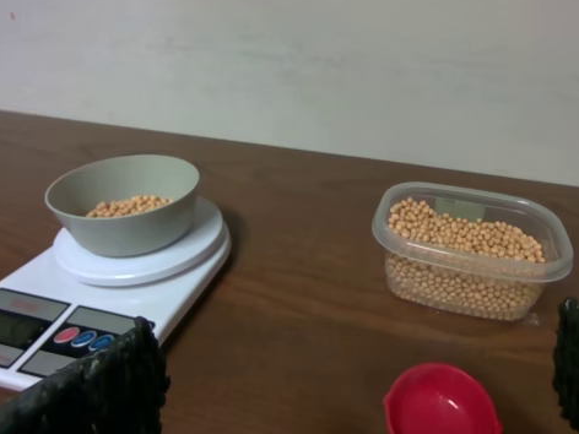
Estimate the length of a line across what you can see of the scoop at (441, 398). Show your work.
Real size ≈ 6.3 cm
Endpoints: (385, 398), (490, 398)
Size in the image = 490 - 385 = 105 px
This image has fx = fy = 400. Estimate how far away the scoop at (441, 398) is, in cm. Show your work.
Distance = focal length * real size / size in the image = 400 * 6.3 / 105 = 24.0 cm
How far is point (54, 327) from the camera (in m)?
0.28
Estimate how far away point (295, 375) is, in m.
0.28
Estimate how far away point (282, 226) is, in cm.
45.0
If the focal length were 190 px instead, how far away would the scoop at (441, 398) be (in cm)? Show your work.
Distance = focal length * real size / size in the image = 190 * 6.3 / 105 = 11.4 cm
